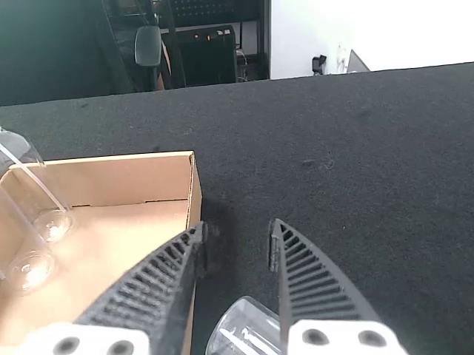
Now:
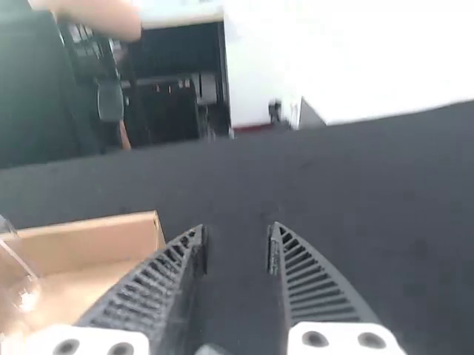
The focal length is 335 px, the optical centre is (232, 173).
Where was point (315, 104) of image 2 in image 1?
[367, 57]
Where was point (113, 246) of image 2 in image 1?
[145, 184]
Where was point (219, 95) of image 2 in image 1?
[260, 47]
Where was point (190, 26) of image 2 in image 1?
out of view
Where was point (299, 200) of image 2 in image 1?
[354, 149]
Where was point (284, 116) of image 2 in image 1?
[329, 71]
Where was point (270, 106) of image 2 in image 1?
[315, 58]
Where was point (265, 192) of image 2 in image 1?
[314, 139]
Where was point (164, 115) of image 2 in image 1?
[201, 65]
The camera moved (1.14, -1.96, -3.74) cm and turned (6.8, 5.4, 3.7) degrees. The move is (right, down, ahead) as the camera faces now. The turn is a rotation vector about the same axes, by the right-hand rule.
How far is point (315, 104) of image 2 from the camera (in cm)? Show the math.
In image 1: (367, 57)
Lens distortion: small
Corrected for the turn = (367, 57) rotated by (-6.8, -5.4, -3.7) degrees = (322, 96)
Disparity in y = 96 - 104 = -8 px, too small to triangulate
Estimated depth ≈ 127.6 cm
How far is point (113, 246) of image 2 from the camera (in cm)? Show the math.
In image 1: (145, 184)
Lens distortion: small
Corrected for the turn = (145, 184) rotated by (-6.8, -5.4, -3.7) degrees = (111, 232)
Disparity in y = 232 - 246 = -14 px
Pixels from centre = 232 - 173 = 59 px
Depth = (focal length × move down - pixels from centre × move ahead) / disparity = (335 × (-1.96) - 59 × (-3.74)) / (-14) = (-656.6 - (-220.66)) / (-14) = -435.94 / (-14) = 31.1 cm
